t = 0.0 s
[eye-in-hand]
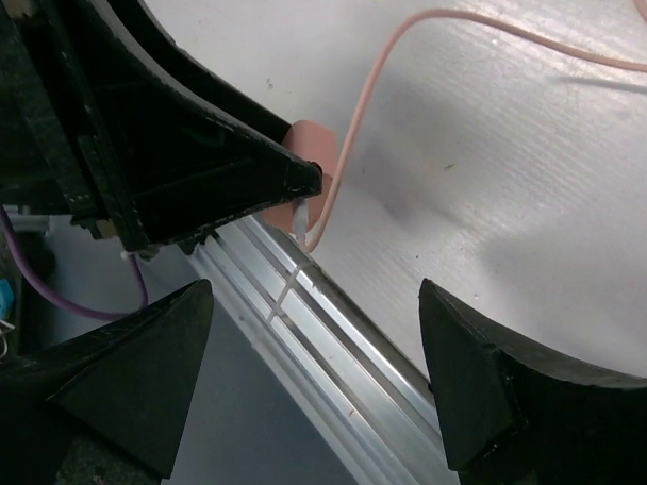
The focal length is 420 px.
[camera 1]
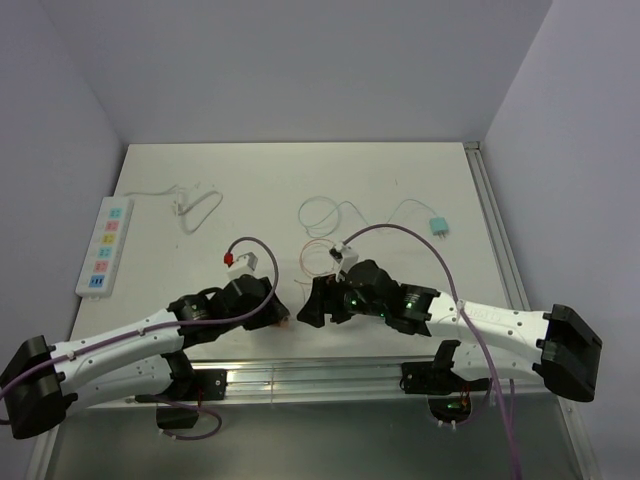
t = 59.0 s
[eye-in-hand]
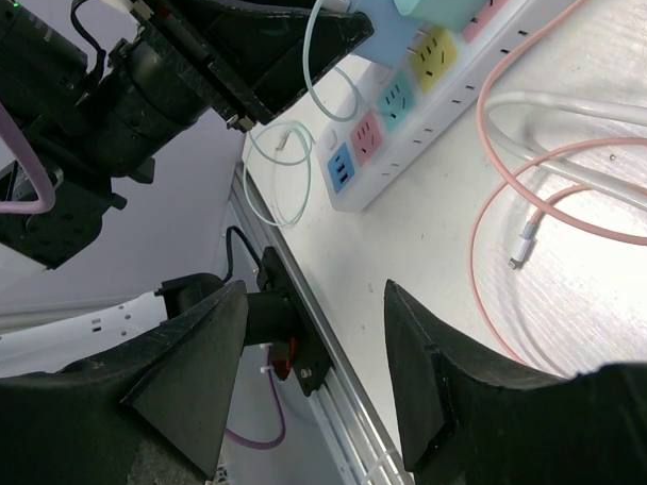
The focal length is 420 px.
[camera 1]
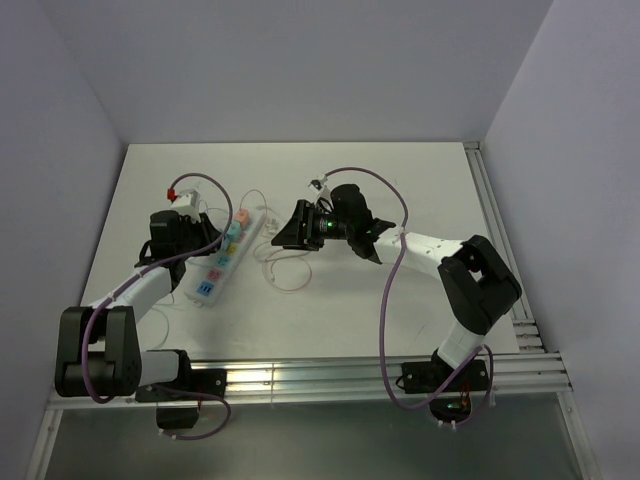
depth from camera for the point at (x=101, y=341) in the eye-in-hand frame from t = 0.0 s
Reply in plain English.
It's roughly 9.0 cm from the lens.
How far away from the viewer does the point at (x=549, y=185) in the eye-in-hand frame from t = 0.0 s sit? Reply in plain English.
Maybe 20.2 cm.
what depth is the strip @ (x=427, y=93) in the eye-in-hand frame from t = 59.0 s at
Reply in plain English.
It's 27.2 cm away.
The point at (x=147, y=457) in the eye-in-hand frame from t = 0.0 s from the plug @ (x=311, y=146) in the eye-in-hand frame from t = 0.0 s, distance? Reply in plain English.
Somewhere around 15.3 cm.
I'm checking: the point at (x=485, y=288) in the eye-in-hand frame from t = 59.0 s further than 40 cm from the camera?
no
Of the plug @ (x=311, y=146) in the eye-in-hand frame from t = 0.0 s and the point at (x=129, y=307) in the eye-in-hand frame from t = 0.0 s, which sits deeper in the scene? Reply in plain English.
The point at (x=129, y=307) in the eye-in-hand frame from t = 0.0 s is deeper.
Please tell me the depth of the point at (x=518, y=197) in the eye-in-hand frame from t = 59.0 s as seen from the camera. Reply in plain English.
24.9 cm, roughly.
